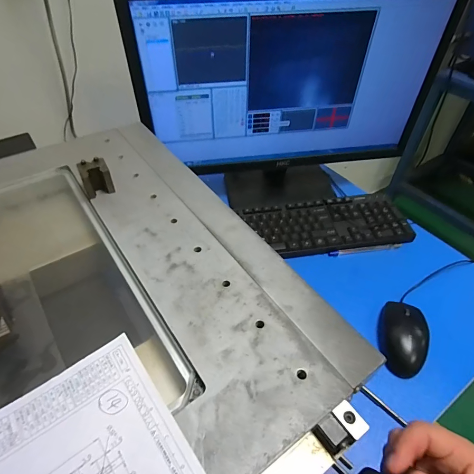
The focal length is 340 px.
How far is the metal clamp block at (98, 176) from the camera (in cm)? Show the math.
Edge pixels: (82, 160), (94, 198)
Actual size parallel to the image plane ≈ 4.6 cm
Apparent size = √((94 - 82)² + (198 - 160)²) = 40 px
Depth = focal length × actual size / apparent size = 340 × 4.6 / 40 = 39.1 cm
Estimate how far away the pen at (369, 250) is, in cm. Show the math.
Edge pixels: (328, 254), (402, 244)
Actual size parallel to the image plane ≈ 13.8 cm
Apparent size = √((402 - 328)² + (254 - 244)²) = 75 px
Depth = focal length × actual size / apparent size = 340 × 13.8 / 75 = 62.6 cm
